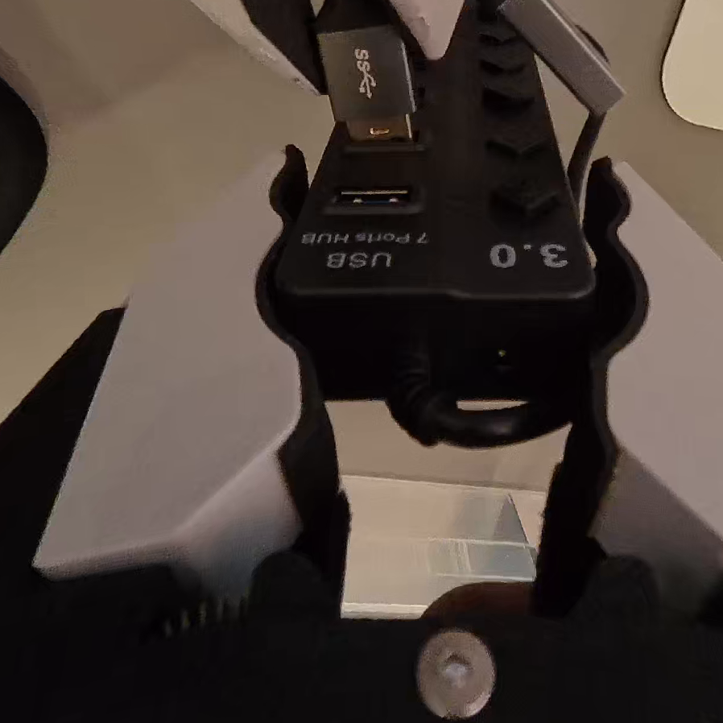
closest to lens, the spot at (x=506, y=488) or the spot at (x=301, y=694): The spot at (x=301, y=694).
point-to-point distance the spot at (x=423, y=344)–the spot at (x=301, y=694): 2 inches.
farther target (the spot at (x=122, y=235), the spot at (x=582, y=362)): The spot at (x=122, y=235).
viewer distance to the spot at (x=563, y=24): 4 inches.
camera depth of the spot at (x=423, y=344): 4 inches.
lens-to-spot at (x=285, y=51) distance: 4 inches.
